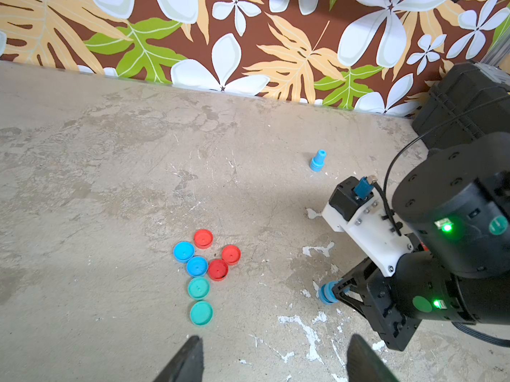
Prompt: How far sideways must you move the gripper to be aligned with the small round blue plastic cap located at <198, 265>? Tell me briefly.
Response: From here, 10.4 cm to the left.

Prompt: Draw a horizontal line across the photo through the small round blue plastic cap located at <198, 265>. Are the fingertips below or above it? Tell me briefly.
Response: In the photo, the fingertips are below the small round blue plastic cap located at <198, 265>.

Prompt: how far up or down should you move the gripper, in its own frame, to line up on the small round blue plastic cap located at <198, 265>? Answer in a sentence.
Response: It's 11.4 cm down.

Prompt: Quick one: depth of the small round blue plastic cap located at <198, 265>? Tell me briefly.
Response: 31.7 cm from the camera.

